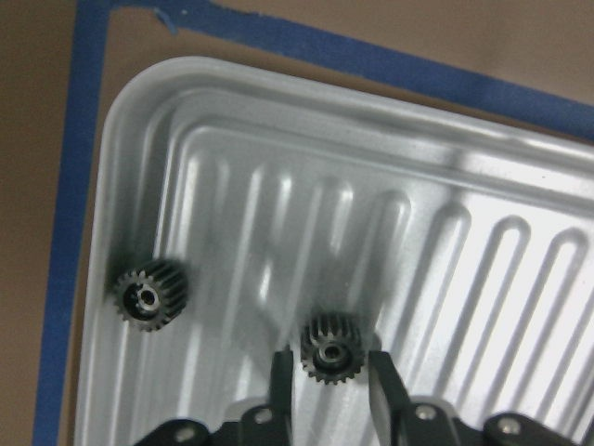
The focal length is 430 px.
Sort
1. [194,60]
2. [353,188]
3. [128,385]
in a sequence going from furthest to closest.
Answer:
[128,385] → [353,188] → [194,60]

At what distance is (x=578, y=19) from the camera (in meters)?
0.125

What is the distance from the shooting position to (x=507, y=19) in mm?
126

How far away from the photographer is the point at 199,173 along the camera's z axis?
138 millimetres

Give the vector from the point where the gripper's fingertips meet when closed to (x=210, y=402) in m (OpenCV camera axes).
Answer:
(-0.045, 0.009, 0.001)

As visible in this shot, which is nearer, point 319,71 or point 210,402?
point 319,71

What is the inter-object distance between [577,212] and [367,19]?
0.298 feet

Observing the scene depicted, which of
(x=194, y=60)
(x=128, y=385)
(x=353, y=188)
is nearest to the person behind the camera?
(x=194, y=60)

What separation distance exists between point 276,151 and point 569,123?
0.300 feet

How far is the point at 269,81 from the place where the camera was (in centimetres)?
12.1

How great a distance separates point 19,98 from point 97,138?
1.05 inches

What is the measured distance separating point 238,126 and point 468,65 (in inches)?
2.82

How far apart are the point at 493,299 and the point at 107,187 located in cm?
13.0

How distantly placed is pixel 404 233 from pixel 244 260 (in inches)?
2.12

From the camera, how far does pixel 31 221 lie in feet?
0.477

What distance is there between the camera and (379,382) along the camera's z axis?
13.7 centimetres

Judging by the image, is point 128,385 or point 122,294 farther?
point 128,385

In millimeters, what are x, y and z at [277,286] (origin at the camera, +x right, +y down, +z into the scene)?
(-7, 22, 148)

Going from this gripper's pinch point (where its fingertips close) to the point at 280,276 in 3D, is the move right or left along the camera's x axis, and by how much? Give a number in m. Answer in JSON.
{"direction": "left", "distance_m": 0.018}

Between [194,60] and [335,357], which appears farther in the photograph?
[335,357]

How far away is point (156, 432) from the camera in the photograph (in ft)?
0.349

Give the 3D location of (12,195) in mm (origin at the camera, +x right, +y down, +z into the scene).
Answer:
(-95, -9, 143)

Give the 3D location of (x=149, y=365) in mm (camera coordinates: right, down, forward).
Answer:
(-54, 52, 157)

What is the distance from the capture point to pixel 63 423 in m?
0.167

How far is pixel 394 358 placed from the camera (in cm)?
15.4

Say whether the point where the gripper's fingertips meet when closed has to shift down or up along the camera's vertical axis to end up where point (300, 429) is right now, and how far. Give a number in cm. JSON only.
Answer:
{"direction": "down", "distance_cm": 2.1}

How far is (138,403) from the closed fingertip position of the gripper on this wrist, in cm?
7.3
